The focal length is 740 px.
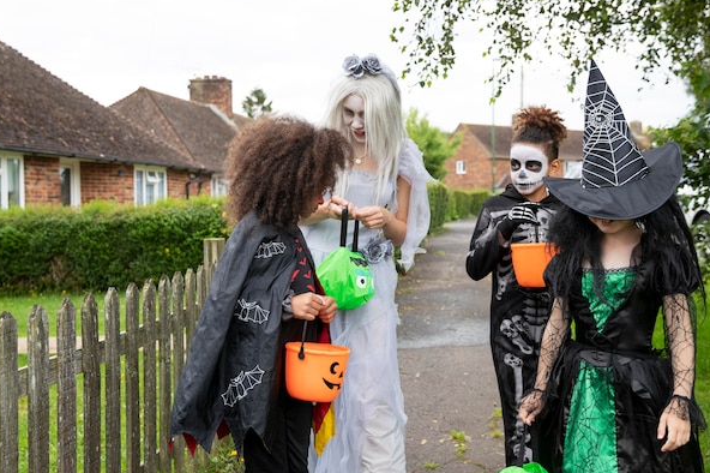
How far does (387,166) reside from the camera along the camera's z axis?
3.44 meters

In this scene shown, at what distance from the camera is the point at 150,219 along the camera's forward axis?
1261 centimetres

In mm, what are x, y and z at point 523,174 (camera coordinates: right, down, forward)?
(740, -271, 3238)

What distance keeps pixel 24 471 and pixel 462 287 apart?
9.15 meters

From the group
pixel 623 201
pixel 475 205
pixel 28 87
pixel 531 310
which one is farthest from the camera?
pixel 475 205

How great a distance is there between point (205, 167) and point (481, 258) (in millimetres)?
25374

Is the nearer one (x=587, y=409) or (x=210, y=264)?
(x=587, y=409)

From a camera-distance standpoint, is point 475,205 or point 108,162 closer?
point 108,162

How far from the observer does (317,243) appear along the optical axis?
3.41 meters

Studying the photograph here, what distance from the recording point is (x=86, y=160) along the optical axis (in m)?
18.9

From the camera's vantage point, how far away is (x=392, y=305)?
11.4ft

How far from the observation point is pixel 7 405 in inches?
99.4

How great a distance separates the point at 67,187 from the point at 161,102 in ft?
45.1

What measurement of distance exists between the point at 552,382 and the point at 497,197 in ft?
3.25

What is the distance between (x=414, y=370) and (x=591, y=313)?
455cm

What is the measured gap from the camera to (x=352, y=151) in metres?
3.16

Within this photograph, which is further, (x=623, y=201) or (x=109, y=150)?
(x=109, y=150)

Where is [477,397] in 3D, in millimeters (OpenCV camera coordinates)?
(1014, 1330, 6093)

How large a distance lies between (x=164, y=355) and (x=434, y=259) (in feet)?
44.6

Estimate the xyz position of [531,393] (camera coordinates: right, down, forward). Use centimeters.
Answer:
(65, 57, 270)

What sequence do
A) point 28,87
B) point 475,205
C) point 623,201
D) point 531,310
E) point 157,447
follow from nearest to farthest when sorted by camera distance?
point 623,201, point 531,310, point 157,447, point 28,87, point 475,205

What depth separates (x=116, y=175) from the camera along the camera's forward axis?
66.6ft

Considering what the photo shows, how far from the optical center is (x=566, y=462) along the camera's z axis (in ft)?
8.43
